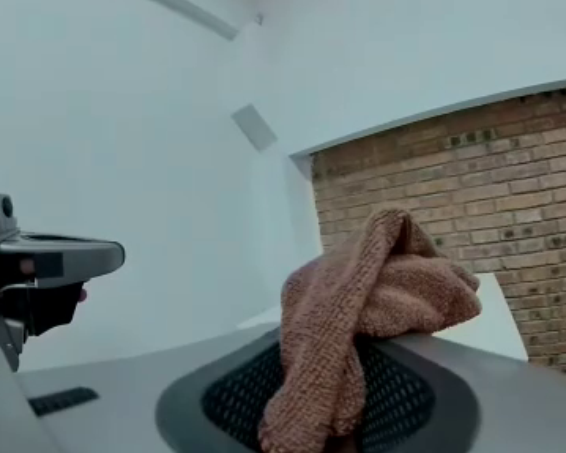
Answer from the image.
sensor-to-point (169, 338) distance: 32.5 inches
camera-nearest of point (336, 188) and point (415, 204): Point (415, 204)
how much farther point (322, 103) is than point (301, 419): 40.0 inches
point (323, 74) z distance from camera: 42.0 inches
point (434, 49) depth (from camera): 28.3 inches
straight-line distance point (323, 74) to point (434, 49): 21.5 inches
